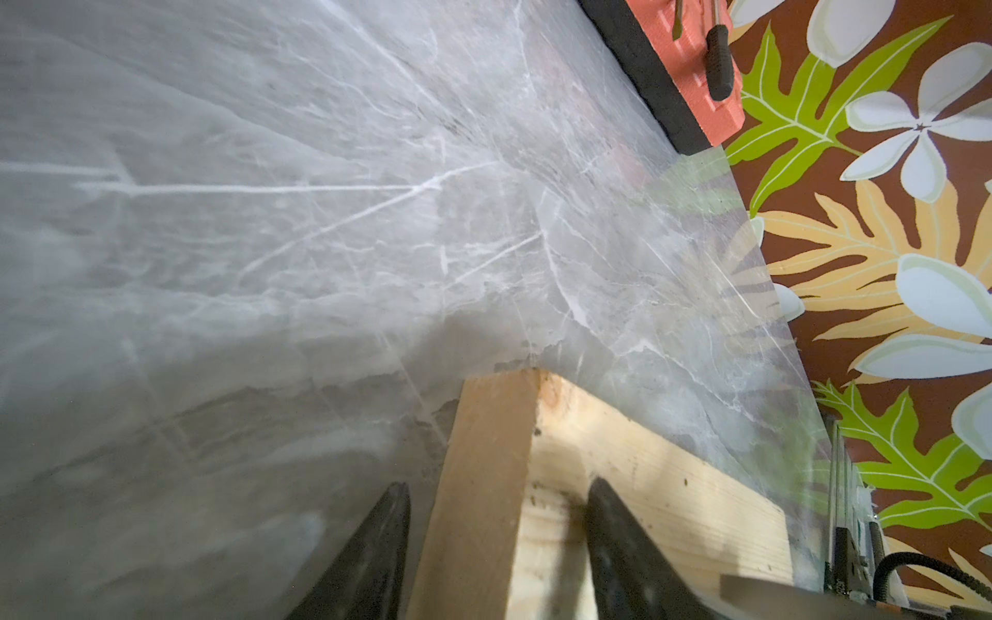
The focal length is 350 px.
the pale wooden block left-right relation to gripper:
right
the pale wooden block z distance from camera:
0.09 meters
